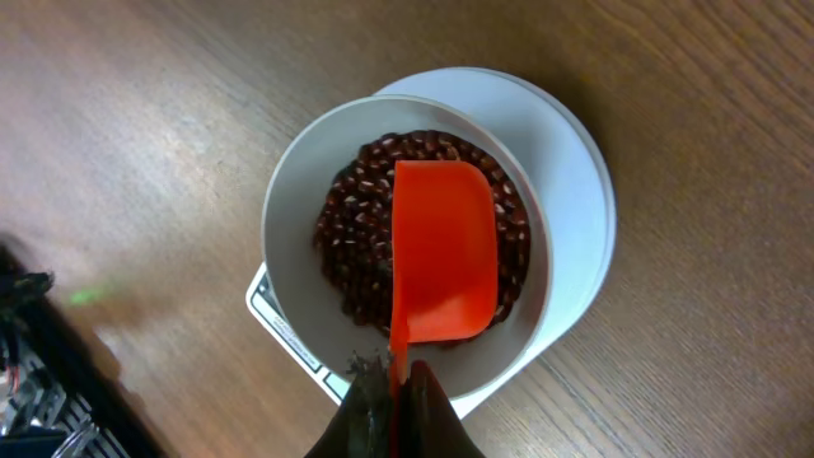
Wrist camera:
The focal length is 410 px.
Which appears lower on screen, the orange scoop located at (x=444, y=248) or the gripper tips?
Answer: The gripper tips.
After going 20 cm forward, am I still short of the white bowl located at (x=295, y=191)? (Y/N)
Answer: N.
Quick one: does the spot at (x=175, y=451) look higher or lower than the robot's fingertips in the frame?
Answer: Lower.
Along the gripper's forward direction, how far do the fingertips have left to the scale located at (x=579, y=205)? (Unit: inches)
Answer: 3.5 in.
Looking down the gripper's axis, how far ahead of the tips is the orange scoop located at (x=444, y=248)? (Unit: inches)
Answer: 1.1 in.
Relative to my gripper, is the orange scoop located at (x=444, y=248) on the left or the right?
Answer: Right.
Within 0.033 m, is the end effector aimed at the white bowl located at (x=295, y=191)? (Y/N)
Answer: N.
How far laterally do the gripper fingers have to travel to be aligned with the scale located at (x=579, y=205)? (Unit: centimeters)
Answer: Right: 7.3 cm.
